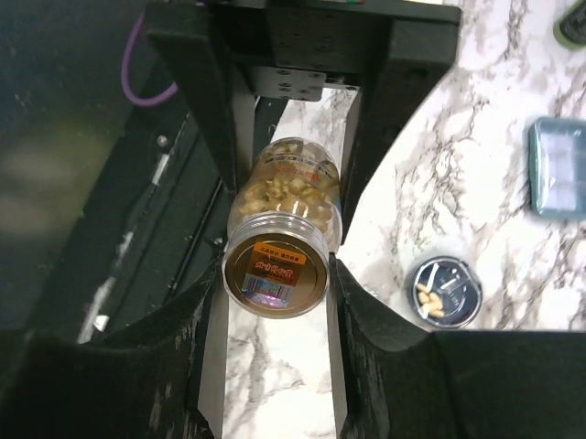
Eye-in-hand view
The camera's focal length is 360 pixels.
Input: Verify: width of the pill bottle at (286, 214) > 100 mm?
Output: No
Input: What's the z-distance of the pill bottle at (286, 214) from the camera?
Output: About 136 mm
